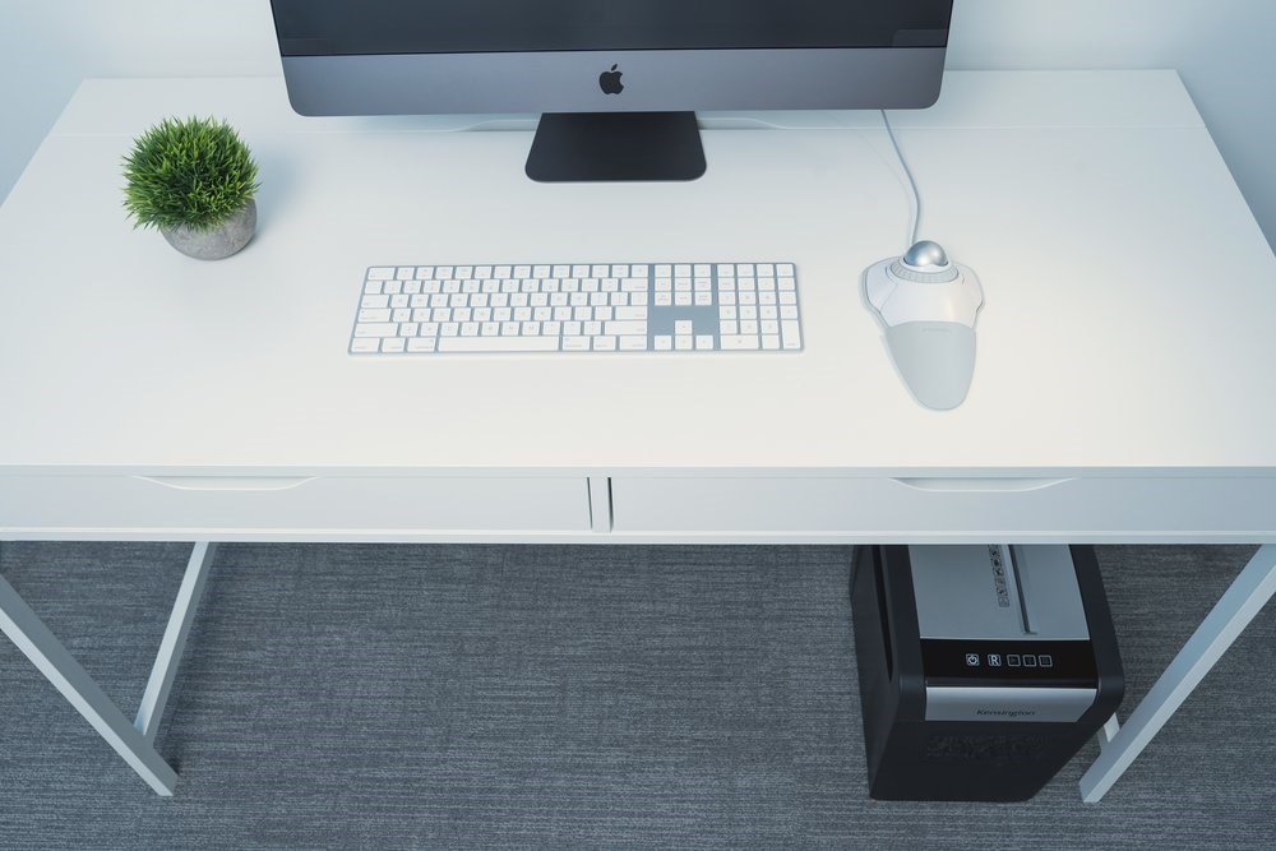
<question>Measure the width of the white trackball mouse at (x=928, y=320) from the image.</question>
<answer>0.10 m</answer>
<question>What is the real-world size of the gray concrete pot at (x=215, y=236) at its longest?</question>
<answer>0.09 m</answer>
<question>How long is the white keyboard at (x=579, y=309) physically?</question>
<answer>0.43 m</answer>
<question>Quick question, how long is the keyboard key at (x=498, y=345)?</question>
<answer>0.11 m</answer>
